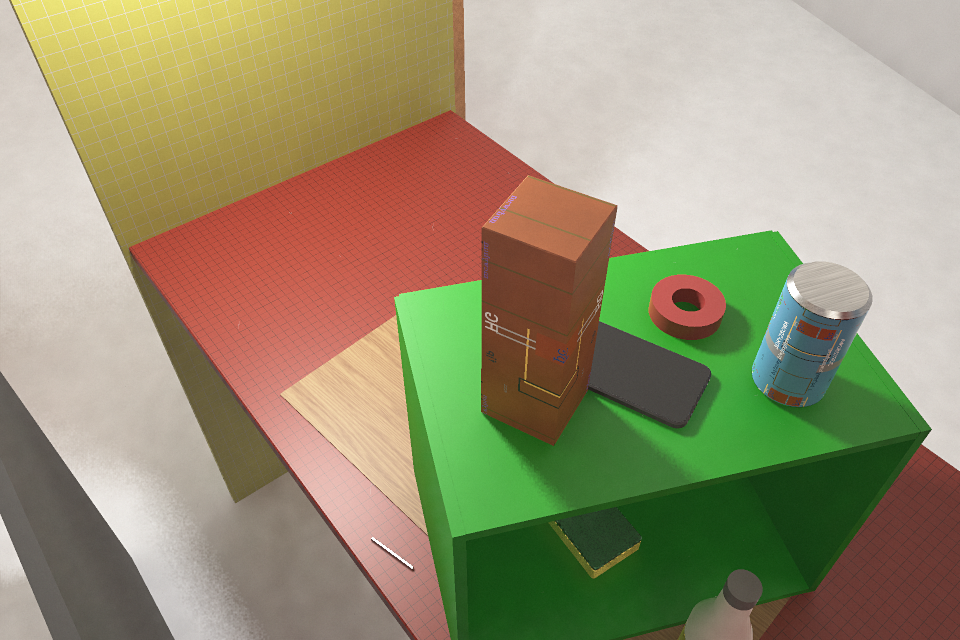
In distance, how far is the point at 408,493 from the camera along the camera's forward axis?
100.6cm

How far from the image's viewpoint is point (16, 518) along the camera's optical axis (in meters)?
0.79

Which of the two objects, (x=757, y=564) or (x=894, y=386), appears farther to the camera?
(x=757, y=564)

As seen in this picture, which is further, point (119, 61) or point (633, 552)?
point (119, 61)

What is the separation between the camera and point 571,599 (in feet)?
2.95

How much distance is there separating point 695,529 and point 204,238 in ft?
3.04

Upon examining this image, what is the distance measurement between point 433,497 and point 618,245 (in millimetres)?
722

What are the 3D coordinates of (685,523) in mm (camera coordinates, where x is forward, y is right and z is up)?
(965, 254, -251)

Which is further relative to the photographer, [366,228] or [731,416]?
[366,228]

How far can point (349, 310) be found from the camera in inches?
48.53

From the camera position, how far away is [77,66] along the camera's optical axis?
111.3 centimetres

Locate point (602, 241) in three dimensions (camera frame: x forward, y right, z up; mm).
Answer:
(554, 87, 56)

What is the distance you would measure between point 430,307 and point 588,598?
39.4 cm

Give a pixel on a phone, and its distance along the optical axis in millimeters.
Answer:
(646,376), 710 millimeters

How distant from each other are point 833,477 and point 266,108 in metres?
1.05

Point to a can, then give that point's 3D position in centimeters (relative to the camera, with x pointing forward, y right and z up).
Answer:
[810, 332], at (62.7, 26.5, -1.0)

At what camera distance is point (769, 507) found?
38.09 inches

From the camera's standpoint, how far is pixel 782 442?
0.67m

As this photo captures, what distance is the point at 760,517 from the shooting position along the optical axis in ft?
3.19
